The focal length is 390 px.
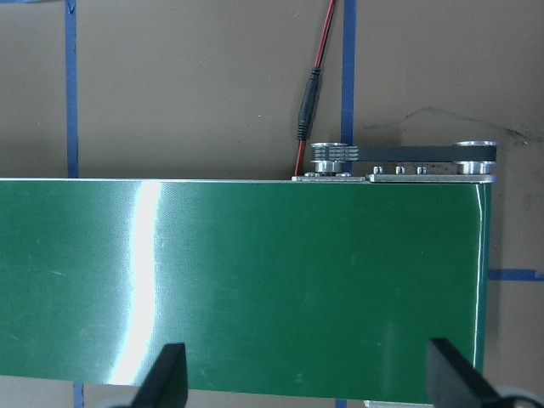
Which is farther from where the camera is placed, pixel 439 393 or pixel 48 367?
pixel 48 367

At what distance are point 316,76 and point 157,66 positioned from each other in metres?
0.138

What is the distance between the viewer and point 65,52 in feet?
1.139

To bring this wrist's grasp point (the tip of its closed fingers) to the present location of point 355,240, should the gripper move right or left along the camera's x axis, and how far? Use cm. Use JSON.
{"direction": "right", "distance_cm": 4.3}

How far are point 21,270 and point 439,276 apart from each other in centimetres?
30.2

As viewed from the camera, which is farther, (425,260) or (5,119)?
(5,119)

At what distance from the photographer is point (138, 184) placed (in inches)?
11.07

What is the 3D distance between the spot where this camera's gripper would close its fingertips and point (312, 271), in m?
0.114

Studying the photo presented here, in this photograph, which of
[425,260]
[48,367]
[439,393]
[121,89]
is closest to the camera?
[439,393]

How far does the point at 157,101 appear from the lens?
342mm

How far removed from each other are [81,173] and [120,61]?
0.346 feet

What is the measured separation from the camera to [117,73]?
1.127 feet

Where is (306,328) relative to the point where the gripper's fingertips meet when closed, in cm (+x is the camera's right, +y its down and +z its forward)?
(1.0, 2.9, 11.4)

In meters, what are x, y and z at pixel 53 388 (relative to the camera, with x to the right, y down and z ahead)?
(-0.214, 0.179, 0.373)

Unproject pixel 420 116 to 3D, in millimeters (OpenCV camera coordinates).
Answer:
(116, -70, 319)

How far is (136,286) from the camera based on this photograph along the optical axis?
11.26 inches

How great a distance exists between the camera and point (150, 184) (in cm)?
28.0

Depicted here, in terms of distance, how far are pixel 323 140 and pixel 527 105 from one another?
16.3 cm

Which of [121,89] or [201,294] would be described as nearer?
[201,294]

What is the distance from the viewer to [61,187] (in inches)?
11.27

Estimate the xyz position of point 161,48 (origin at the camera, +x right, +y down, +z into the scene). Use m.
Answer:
(-0.100, -0.132, 0.338)

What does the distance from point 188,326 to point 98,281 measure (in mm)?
75

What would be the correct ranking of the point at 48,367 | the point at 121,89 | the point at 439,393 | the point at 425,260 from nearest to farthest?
the point at 439,393
the point at 425,260
the point at 48,367
the point at 121,89

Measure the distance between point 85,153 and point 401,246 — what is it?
28.0 centimetres

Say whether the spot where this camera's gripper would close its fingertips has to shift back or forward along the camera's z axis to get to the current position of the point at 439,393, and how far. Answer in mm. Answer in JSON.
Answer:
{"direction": "back", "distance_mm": 26}

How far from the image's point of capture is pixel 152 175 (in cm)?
34.6

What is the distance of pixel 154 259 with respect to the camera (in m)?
0.284
